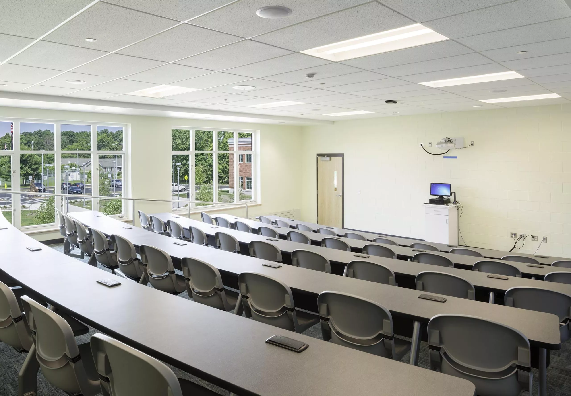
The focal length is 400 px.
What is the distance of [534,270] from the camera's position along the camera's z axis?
399 centimetres

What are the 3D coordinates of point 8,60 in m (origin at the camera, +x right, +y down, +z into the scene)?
(-2.86, -1.42, 4.16)

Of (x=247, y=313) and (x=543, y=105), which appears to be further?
(x=543, y=105)

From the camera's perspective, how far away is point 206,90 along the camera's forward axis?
6.16 metres

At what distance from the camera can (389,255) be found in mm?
4621

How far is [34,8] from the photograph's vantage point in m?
2.72

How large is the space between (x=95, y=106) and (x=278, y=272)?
5.75 meters

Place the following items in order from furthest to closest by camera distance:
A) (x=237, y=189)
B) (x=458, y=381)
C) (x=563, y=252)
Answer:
(x=237, y=189)
(x=563, y=252)
(x=458, y=381)

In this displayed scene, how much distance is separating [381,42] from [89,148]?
6.93m

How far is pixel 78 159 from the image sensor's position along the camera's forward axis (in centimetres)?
845

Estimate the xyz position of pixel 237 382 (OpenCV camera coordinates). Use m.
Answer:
(-0.18, 0.69, 1.51)

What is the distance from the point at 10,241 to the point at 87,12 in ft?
8.25

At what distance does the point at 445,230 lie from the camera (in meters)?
8.67

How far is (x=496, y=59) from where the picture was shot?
4.17m

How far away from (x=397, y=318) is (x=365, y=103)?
5.08m

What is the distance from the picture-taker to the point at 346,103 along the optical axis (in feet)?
24.3

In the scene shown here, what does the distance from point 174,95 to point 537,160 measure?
6.94 m

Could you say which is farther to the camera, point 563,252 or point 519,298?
point 563,252

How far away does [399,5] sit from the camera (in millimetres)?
2729

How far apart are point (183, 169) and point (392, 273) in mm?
7581

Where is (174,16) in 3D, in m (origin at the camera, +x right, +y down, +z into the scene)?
(-0.80, -1.31, 2.92)

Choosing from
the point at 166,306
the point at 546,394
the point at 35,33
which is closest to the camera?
the point at 166,306

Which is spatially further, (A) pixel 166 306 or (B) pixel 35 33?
(B) pixel 35 33
